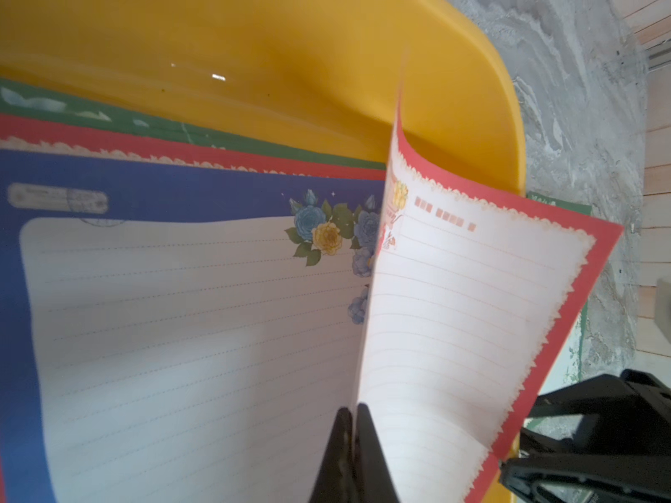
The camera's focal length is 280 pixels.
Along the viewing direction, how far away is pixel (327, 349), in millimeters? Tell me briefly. Pixel (327, 349) has a depth from the camera of 155 millimeters.
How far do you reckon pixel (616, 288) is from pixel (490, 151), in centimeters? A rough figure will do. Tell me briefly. A string stretched from pixel (616, 288) to pixel (490, 151) would measure 51 centimeters.
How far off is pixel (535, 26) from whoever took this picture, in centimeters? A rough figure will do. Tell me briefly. In this image, the depth of pixel (535, 26) is roughly 28 centimeters.
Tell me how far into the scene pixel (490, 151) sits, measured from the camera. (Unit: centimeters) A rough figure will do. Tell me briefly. From the viewpoint of this photo, pixel (490, 151) is 15 centimeters away.
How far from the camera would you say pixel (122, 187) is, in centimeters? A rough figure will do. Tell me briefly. In camera coordinates, pixel (122, 187) has a depth of 11 centimeters.
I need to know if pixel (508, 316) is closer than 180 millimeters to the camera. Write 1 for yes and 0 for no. 1
